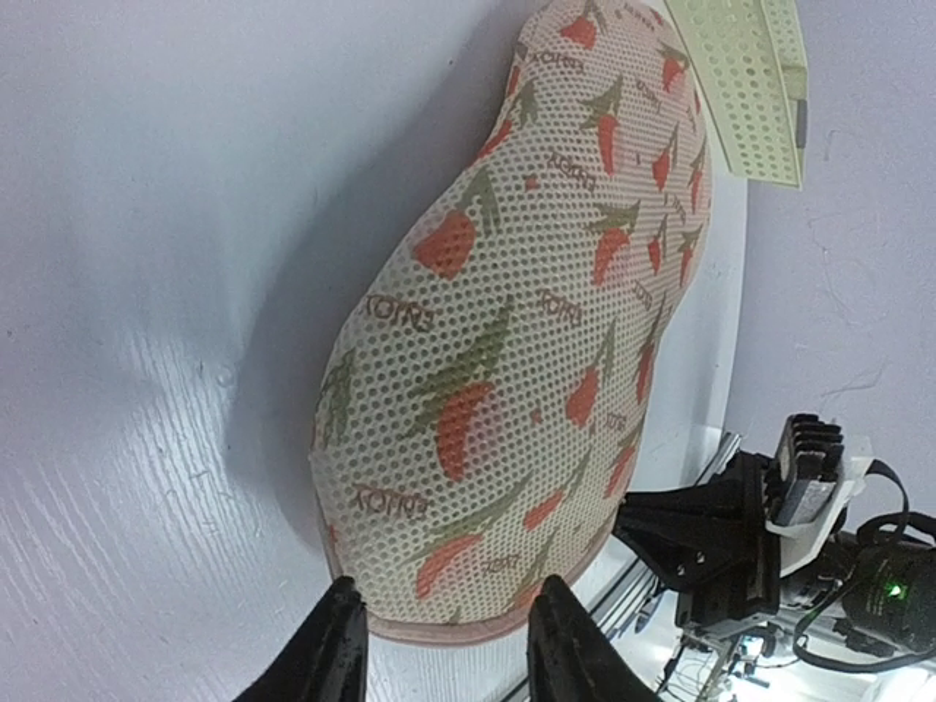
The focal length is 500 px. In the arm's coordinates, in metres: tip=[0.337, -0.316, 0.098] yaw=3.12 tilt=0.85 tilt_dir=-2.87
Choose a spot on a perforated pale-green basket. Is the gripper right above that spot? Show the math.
Perforated pale-green basket: pixel (746, 47)
Where the gripper would land: (308, 505)
Error right in the picture: about 0.361 m
Error up in the picture: about 0.237 m
Picture right, in the arm's axes = (cos(yaw), sin(yaw)) = (cos(3.12), sin(3.12)) = (-1.000, 0.022)
Picture up, in the arm's axes = (-sin(yaw), cos(yaw)) = (-0.022, -1.000)
Move = error right * picture right + error up * picture up = 0.361 * (-1.000, 0.022) + 0.237 * (-0.022, -1.000) = (-0.366, -0.229) m
New position = tip + move = (0.337, -0.316) + (-0.366, -0.229) = (-0.029, -0.545) m
Length of the move = sqrt((-0.366)^2 + (-0.229)^2) = 0.432 m
Lined up (within 0.02 m)? 0.432 >= 0.02, so no
